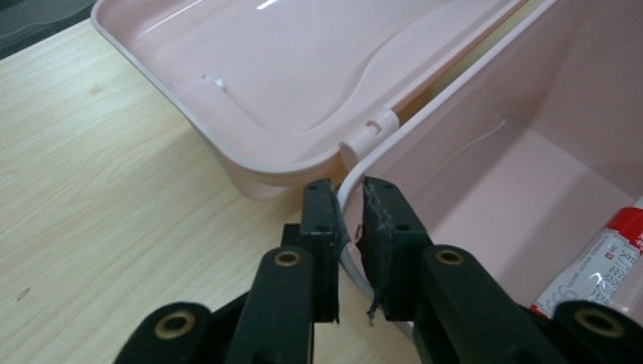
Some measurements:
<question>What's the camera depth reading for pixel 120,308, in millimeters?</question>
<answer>198</answer>
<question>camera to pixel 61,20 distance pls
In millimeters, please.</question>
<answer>1197</answer>
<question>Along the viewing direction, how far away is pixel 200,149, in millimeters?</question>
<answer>247</answer>
